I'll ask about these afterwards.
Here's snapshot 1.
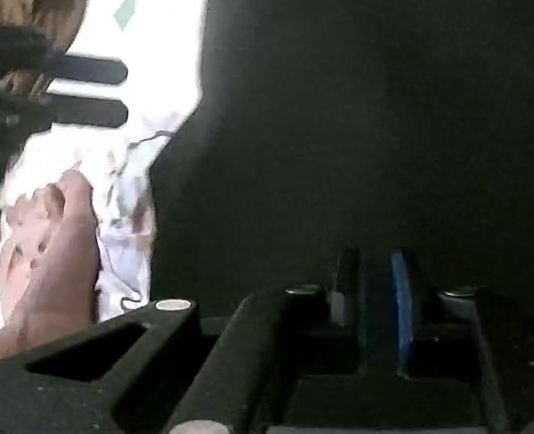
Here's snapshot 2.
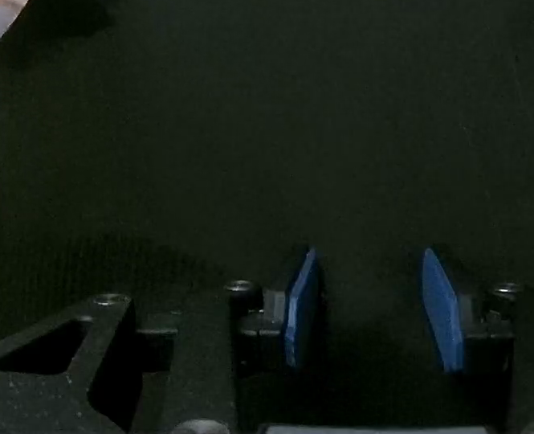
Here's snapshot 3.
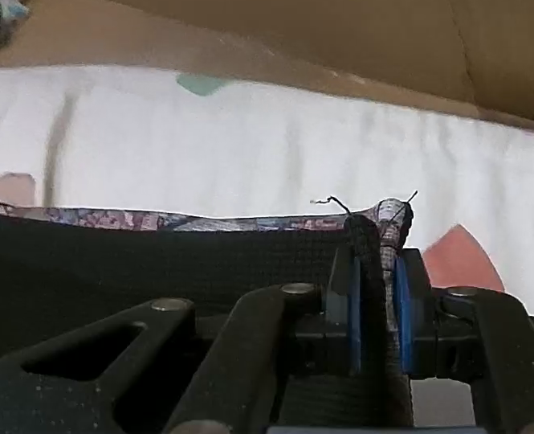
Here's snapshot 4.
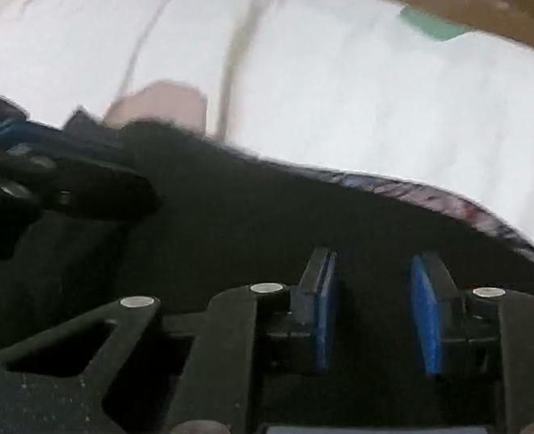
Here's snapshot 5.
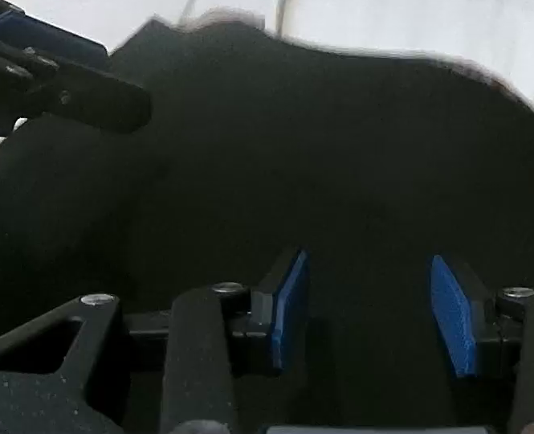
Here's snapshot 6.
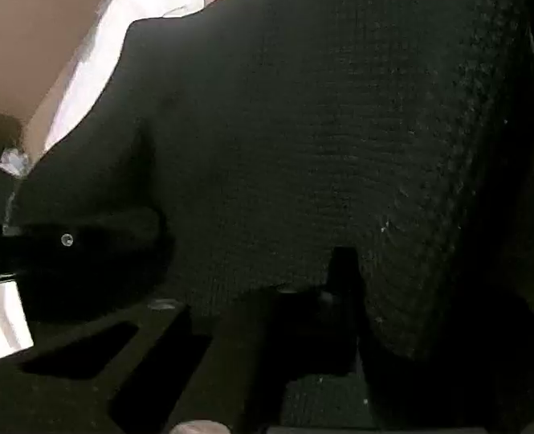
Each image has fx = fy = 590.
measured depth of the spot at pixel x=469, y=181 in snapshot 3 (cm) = 27
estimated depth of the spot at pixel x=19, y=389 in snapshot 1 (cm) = 7
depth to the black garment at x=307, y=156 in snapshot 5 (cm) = 23
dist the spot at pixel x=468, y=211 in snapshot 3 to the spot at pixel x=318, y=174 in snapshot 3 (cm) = 8
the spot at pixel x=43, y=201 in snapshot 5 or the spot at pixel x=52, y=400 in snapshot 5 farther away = spot at pixel x=43, y=201 in snapshot 5
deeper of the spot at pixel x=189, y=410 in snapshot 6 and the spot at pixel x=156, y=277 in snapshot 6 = spot at pixel x=156, y=277 in snapshot 6
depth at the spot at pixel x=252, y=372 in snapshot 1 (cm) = 7
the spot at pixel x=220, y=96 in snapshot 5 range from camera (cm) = 26
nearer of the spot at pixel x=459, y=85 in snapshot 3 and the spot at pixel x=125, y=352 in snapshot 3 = spot at pixel x=125, y=352 in snapshot 3
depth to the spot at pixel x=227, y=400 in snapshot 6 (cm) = 7
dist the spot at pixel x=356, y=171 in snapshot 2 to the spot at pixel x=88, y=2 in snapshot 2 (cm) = 12
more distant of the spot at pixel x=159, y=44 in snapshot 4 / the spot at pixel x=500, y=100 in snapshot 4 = spot at pixel x=159, y=44 in snapshot 4
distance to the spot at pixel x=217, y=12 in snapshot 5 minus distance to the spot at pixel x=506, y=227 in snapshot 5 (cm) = 16
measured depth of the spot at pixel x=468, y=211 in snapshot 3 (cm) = 26
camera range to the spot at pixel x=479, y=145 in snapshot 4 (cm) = 24
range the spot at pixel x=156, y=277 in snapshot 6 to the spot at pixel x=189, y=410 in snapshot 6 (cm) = 16
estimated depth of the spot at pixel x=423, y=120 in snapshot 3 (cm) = 30
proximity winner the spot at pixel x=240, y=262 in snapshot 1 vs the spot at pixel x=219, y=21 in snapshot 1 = spot at pixel x=240, y=262 in snapshot 1
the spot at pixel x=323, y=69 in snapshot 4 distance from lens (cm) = 30
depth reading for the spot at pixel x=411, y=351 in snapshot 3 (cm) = 9
